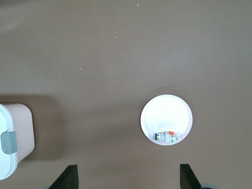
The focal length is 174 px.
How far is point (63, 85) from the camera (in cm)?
62.9
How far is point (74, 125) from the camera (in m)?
0.648
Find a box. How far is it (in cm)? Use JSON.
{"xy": [9, 139], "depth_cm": 49.1}
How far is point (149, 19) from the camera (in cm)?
59.5
